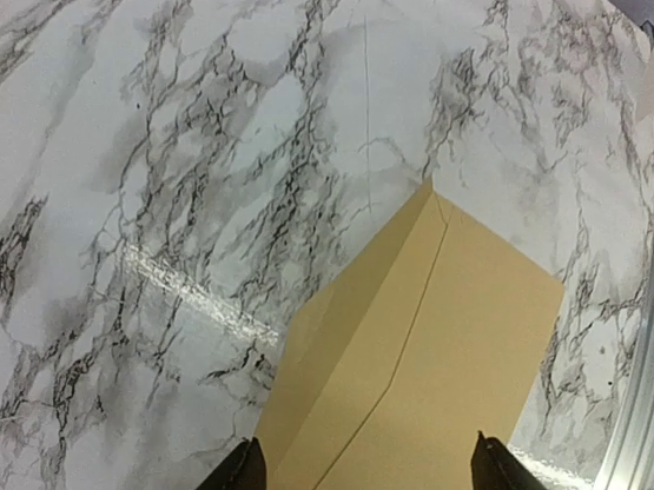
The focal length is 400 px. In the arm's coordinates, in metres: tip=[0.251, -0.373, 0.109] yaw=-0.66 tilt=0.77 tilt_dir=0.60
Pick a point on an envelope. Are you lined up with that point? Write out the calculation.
Envelope: pixel (414, 355)
Where the gripper would land if lowered vertically: (315, 419)
Gap right in the image ~ 0.051 m
Gap up in the image ~ 0.032 m
Image right, in the arm's axes = (cos(yaw), sin(yaw)) = (cos(-0.66), sin(-0.66)) = (0.790, -0.613)
Image up, in the arm's axes = (-sin(yaw), cos(yaw)) = (0.613, 0.790)
Move = gap right * image right + gap up * image up = 0.051 * (0.790, -0.613) + 0.032 * (0.613, 0.790) = (0.060, -0.006) m
Target = tip + move = (0.251, -0.373) + (0.060, -0.006) = (0.311, -0.379) m
Distance to move = sqrt(0.060**2 + (-0.006)**2) = 0.060 m
Lined up (within 0.02 m)? 0.060 >= 0.02, so no
